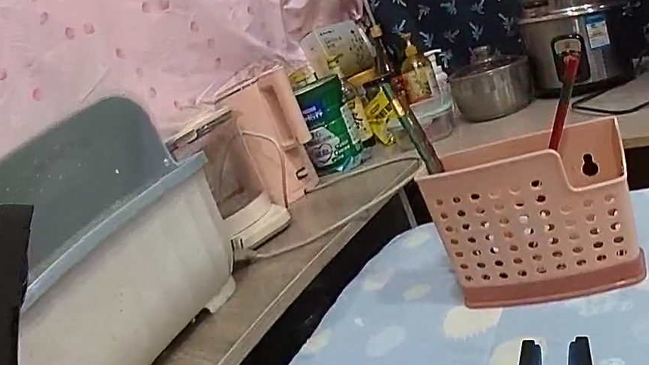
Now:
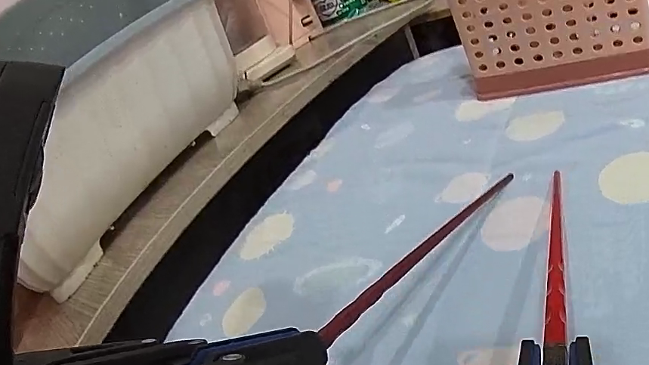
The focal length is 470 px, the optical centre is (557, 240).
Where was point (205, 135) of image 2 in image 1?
[204, 312]
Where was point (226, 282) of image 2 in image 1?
out of view
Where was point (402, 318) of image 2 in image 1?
out of view
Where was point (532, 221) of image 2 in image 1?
out of view
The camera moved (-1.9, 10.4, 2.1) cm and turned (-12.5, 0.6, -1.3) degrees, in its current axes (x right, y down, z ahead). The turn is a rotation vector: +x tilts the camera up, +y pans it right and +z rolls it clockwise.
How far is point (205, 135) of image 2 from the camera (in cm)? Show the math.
Same point in image 1: (204, 312)
Lens distortion: too large to triangulate
Depth ≈ 46.3 cm
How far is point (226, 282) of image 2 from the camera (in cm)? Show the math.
Same point in image 1: out of view, so can't triangulate
Depth ≈ 32.5 cm
